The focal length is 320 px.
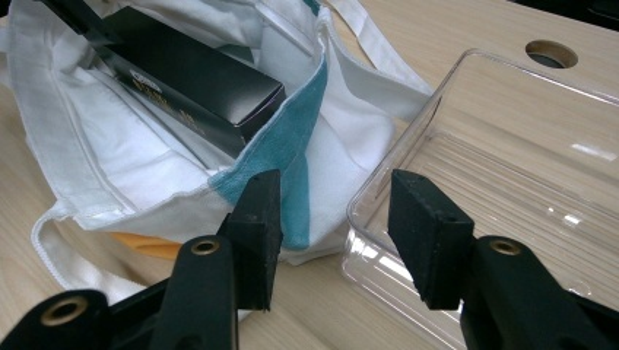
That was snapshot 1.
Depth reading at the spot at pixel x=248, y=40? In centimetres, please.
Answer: 28.3 cm.
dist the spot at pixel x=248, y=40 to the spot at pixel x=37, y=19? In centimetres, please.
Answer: 18.6 cm.
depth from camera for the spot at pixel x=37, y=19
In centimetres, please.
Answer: 27.8 cm.
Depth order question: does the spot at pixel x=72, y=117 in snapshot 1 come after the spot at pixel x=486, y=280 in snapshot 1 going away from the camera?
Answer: Yes.
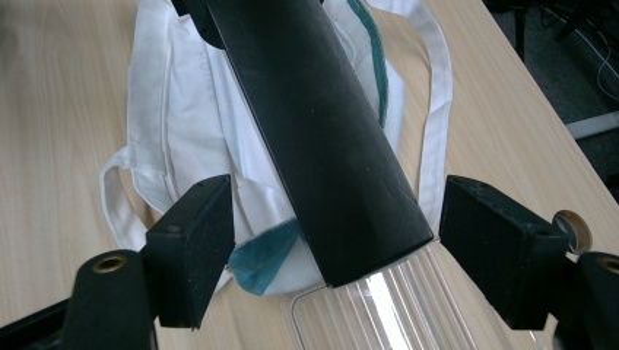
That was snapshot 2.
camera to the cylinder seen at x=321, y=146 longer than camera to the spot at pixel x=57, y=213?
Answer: No.
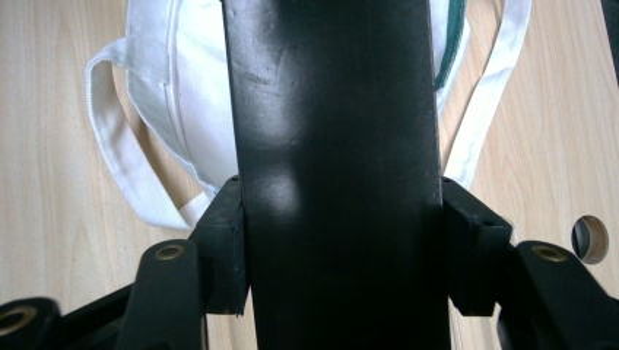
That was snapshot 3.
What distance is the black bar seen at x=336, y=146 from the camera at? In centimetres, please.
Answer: 7.6 cm.
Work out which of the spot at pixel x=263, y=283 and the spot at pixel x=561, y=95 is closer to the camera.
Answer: The spot at pixel x=263, y=283.
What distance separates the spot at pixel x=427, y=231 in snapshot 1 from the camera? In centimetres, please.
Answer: 7.6 cm.
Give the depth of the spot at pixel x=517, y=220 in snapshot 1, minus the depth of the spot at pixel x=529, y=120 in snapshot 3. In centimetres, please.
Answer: -9.9 cm.
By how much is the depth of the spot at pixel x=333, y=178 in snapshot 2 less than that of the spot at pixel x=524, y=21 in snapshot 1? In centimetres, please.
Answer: 25.0 cm.
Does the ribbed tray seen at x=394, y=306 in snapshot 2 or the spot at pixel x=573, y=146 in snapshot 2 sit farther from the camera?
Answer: The spot at pixel x=573, y=146 in snapshot 2.
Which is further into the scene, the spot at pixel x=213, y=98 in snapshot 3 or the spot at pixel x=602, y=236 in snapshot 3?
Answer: The spot at pixel x=602, y=236 in snapshot 3.
